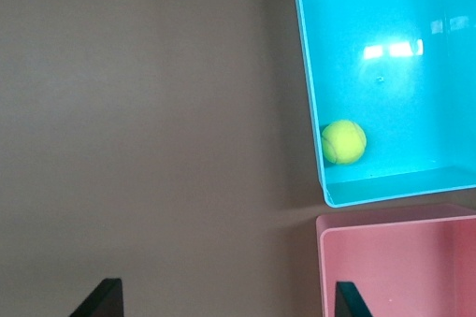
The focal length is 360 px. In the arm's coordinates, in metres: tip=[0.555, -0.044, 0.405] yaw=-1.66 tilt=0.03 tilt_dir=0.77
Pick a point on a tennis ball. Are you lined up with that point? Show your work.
Tennis ball: at (343, 136)
Spot straight below the gripper: (253, 171)
Gap right in the picture ≈ 0.131 m
Gap up in the picture ≈ 0.055 m
Picture right, in the arm's axes = (cos(yaw), sin(yaw)) = (cos(-1.66), sin(-1.66)) = (-0.089, -0.996)
Picture up, in the arm's axes = (-sin(yaw), cos(yaw)) = (0.996, -0.089)
Move = gap right × picture right + gap up × picture up = 0.131 × (-0.089, -0.996) + 0.055 × (0.996, -0.089) = (0.043, -0.135) m
New position = tip + move = (0.555, -0.044) + (0.043, -0.135) = (0.598, -0.179) m
Distance to move = √(0.043² + (-0.135)²) = 0.142 m
Lined up (within 0.02 m)? 0.142 ≥ 0.02, so no
